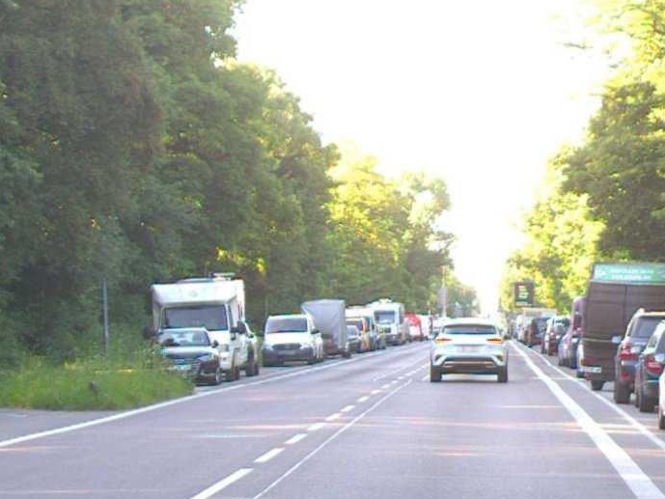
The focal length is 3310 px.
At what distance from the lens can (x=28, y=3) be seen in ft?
261

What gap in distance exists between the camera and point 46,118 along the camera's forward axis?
77.8m

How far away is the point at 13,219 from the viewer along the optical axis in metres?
76.0

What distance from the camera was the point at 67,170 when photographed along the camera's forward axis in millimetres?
75356

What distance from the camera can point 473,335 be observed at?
2996 inches

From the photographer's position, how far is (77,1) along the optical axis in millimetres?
79467
